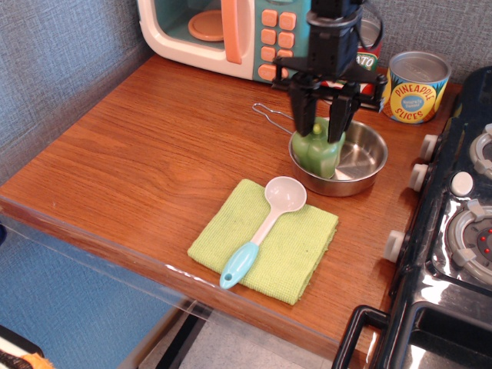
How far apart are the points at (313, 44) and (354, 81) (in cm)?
4.4
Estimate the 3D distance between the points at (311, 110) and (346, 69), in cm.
5.6
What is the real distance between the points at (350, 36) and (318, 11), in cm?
3.9
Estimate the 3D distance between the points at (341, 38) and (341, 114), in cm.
6.4
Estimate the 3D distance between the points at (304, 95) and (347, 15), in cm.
7.7
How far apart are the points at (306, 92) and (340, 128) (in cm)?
4.3
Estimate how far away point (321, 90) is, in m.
0.407
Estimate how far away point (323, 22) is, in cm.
35.8
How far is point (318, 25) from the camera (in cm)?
35.8
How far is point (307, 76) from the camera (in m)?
0.413
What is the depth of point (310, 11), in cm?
36.5
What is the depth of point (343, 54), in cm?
38.0
